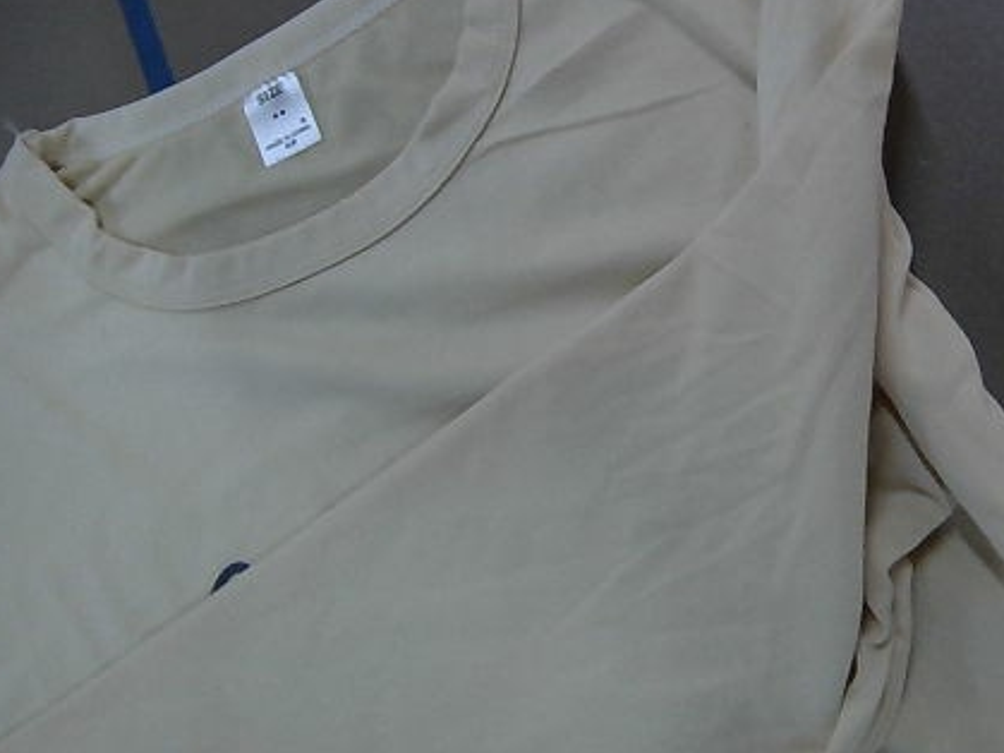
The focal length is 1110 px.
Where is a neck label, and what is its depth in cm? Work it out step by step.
Location: (279, 125)
Endpoints: (249, 131), (309, 106)
Span in the image = √((309 - 249)² + (131 - 106)²) = 65 px
Real span ≈ 2.2 cm
Distance from the camera = focal length · real span / span in the image = 1110 · 2.2 / 65 = 37.6 cm
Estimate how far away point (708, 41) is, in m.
0.312
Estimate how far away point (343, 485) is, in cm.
32.9
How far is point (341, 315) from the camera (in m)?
0.337
